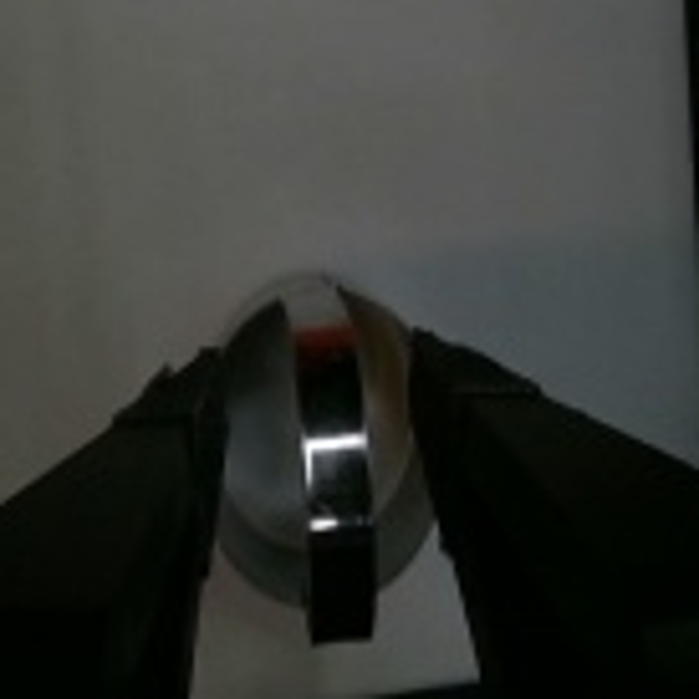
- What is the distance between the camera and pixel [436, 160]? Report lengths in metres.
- about 0.206 m
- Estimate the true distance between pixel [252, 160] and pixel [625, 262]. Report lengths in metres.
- about 0.099 m
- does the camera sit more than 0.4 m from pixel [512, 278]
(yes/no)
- no
